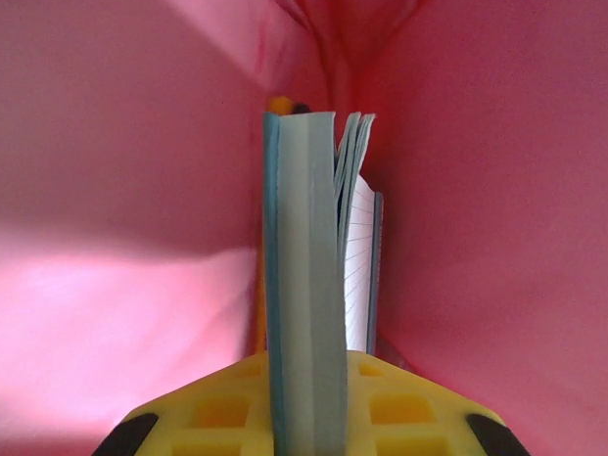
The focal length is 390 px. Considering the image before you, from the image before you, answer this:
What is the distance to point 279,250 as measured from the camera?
0.199ft

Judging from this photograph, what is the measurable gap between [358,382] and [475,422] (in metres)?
0.021

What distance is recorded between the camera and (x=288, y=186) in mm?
62

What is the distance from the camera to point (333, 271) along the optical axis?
0.194 feet

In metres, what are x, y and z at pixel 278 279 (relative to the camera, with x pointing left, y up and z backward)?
(0.004, -0.008, -0.060)

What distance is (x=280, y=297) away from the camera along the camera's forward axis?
2.35 inches

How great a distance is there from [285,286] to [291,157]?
21mm

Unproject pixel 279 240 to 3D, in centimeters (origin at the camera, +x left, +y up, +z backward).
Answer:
(0.4, -0.2, -6.1)

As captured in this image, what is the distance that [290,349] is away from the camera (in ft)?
0.190

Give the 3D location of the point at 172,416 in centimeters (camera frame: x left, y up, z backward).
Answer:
(2.2, -3.1, -6.3)

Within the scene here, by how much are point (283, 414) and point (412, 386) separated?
0.029 meters

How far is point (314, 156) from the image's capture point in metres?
0.063

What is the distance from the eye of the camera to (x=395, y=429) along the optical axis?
0.060 metres

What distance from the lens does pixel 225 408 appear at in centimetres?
7.1

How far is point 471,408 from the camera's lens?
6.6 centimetres

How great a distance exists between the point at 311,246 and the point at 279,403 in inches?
0.94
